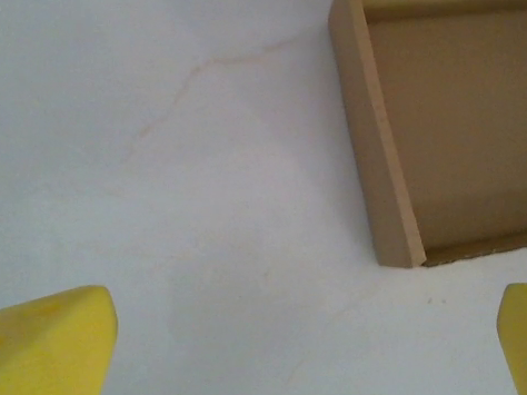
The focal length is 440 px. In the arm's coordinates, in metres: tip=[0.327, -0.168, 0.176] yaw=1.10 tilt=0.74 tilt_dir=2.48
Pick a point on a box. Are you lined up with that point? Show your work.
Box: at (493, 21)
Going straight down, the gripper lands at: (258, 283)
Gap right in the picture ≈ 0.161 m
Gap up in the picture ≈ 0.173 m
Picture right, in the arm's axes = (cos(yaw), sin(yaw)) = (cos(1.10), sin(1.10)) = (0.454, 0.891)
Picture up, in the arm's axes = (-sin(yaw), cos(yaw)) = (-0.891, 0.454)
Move = gap right * picture right + gap up * picture up = 0.161 * (0.454, 0.891) + 0.173 * (-0.891, 0.454) = (-0.081, 0.222) m
Target = tip + move = (0.327, -0.168) + (-0.081, 0.222) = (0.246, 0.054) m
Distance to move = sqrt((-0.081)^2 + 0.222^2) = 0.236 m
Lined up (within 0.02 m)? 0.236 >= 0.02, so no
